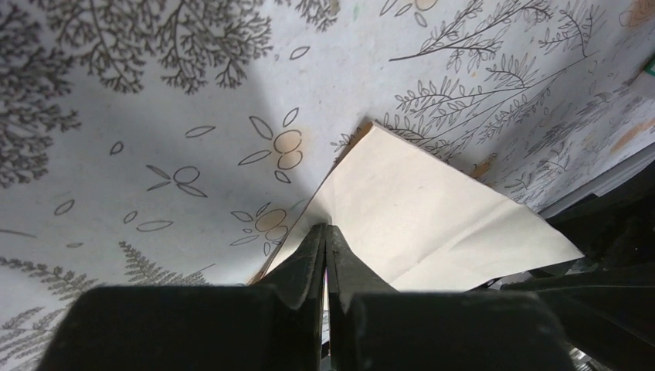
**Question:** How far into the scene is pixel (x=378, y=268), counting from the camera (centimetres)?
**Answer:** 20.5 cm

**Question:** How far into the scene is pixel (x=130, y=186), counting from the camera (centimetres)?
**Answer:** 8.7 cm

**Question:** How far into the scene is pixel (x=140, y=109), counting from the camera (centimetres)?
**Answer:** 7.5 cm

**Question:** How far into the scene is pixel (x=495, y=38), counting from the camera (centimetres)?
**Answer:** 12.0 cm

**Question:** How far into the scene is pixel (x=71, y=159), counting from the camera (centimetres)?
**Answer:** 7.5 cm

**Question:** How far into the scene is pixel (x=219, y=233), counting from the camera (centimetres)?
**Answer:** 11.8 cm

